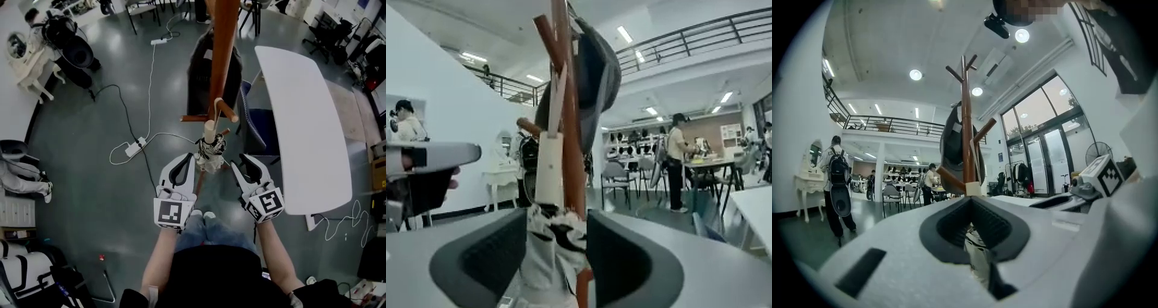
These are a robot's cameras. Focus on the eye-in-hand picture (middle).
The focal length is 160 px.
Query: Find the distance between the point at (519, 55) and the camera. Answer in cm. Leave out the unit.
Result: 520.1
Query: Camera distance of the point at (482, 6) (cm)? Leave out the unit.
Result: 309.1
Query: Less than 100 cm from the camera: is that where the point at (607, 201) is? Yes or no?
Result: no
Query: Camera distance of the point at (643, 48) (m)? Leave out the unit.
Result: 3.502
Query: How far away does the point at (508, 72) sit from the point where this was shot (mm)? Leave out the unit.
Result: 5841
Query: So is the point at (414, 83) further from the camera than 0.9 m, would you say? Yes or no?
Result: yes
